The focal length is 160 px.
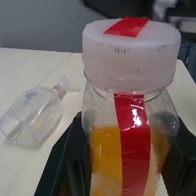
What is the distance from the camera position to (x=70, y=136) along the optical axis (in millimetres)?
69

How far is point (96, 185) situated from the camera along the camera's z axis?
0.075 metres

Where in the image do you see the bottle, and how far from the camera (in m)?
[130,123], 0.058 m

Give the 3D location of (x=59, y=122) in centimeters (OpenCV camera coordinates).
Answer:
(-6.5, 4.1, 27.8)

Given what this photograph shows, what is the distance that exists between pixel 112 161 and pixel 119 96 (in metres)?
0.026

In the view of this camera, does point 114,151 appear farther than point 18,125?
No

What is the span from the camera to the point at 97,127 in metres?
0.063

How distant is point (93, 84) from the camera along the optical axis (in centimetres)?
6.6

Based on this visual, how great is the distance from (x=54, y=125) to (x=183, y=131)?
0.228 meters

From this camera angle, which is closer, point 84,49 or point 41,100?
point 84,49

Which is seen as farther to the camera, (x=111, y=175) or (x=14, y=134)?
(x=14, y=134)

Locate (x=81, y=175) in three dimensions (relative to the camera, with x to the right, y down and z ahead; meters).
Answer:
(-0.006, 0.030, 0.063)

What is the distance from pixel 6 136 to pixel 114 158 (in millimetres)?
225

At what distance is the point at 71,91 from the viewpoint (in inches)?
14.11

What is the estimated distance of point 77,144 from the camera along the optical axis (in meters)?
0.065

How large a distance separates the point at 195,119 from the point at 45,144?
25.8cm

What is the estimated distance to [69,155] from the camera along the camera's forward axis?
0.200ft

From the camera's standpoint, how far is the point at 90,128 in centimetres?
6.6
